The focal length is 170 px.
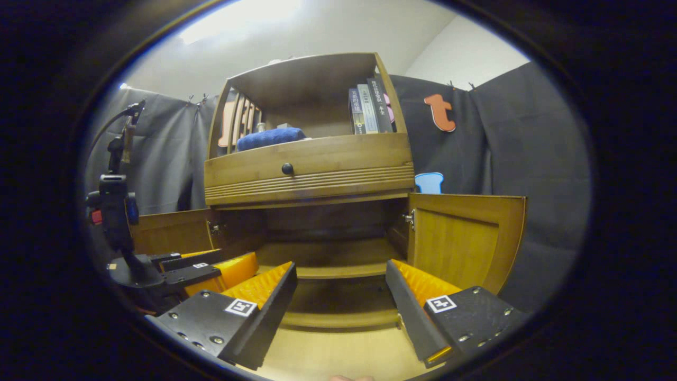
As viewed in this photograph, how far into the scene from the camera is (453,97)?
0.682 metres

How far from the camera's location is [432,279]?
9.5 cm

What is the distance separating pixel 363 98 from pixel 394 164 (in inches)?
11.74

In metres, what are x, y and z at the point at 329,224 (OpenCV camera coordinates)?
(-0.041, 0.144, 0.705)

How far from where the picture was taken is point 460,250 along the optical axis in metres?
0.184

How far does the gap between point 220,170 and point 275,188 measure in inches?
6.77

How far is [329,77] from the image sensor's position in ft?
1.528

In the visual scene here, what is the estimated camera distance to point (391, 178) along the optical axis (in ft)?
1.058

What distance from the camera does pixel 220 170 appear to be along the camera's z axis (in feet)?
1.124

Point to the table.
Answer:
[338,354]

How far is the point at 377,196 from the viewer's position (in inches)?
13.19

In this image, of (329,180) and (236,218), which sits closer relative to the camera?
(329,180)

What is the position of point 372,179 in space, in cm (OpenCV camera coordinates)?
(6.5, -3.3, 32.4)

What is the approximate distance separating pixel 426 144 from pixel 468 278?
2.424ft

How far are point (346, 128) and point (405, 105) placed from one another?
0.385m

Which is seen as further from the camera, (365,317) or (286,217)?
(286,217)

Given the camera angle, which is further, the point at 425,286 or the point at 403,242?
the point at 403,242

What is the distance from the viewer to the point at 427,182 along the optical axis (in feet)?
2.358
